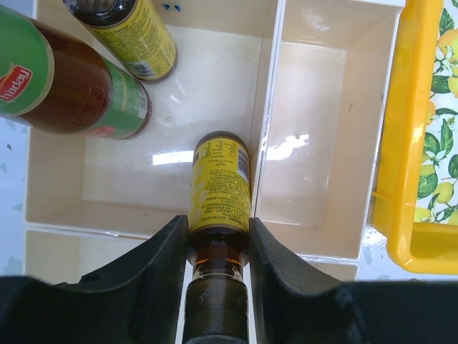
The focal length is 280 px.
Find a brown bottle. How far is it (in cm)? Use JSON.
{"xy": [61, 89], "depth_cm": 12.3}
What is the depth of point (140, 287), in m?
0.07
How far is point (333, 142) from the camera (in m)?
0.25
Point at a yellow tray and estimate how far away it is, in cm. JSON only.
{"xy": [420, 247], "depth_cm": 21.7}
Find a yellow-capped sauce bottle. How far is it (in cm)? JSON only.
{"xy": [127, 26], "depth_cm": 14.3}
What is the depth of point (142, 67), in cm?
19.4
